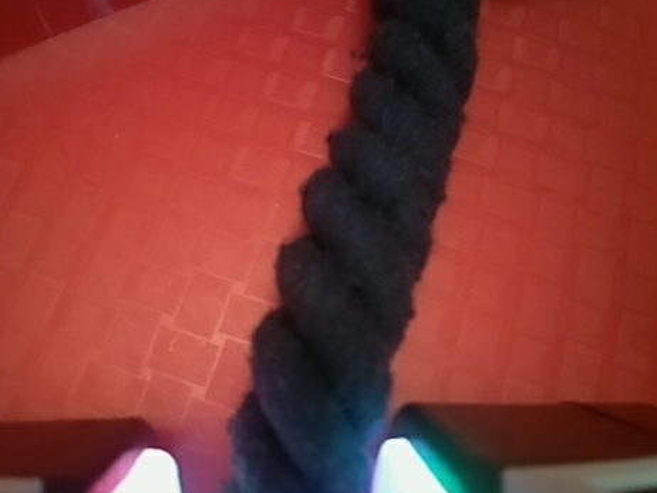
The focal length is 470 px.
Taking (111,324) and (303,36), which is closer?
(111,324)

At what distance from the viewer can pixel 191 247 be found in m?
0.09

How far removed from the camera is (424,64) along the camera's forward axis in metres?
0.09

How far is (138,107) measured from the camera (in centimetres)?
9.8

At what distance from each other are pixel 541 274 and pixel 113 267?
8.3 centimetres

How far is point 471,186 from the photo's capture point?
10.0 centimetres

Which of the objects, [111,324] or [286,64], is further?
[286,64]

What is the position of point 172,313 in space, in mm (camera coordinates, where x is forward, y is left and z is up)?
(86, 29, -12)

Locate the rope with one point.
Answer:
(363, 259)

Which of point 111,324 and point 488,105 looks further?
point 488,105

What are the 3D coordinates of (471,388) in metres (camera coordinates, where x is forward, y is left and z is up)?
(0.087, -0.026, -0.026)

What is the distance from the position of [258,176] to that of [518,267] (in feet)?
0.18

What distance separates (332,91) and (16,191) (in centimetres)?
7.0

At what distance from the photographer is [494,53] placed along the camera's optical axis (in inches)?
4.36

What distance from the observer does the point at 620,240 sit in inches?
3.93

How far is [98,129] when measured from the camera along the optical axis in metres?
0.10

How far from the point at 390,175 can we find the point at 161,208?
45 millimetres

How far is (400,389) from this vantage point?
3.35 inches
